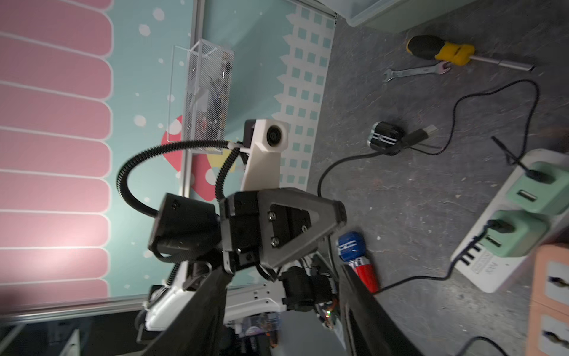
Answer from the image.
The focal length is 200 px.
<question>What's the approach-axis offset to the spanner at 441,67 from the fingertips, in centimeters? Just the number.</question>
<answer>30.6</answer>
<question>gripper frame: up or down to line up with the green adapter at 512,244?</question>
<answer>down</answer>
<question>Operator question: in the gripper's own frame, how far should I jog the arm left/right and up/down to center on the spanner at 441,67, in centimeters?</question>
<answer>26.5 right, then 8.6 up</answer>
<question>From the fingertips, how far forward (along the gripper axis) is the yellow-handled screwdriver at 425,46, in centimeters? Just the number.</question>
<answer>32.5</answer>
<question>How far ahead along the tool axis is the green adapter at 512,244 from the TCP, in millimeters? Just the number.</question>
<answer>79</answer>
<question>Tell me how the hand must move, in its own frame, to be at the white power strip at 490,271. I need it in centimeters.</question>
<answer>24.6 right, then 11.3 down, then 10.0 forward</answer>
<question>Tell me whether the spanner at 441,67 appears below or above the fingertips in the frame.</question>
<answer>Above</answer>
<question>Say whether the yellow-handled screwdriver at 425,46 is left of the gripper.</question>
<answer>No</answer>
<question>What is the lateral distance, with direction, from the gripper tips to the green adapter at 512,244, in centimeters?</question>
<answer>21.9 right</answer>
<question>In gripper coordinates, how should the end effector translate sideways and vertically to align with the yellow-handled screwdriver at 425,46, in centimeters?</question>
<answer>24.2 right, then 11.5 up</answer>
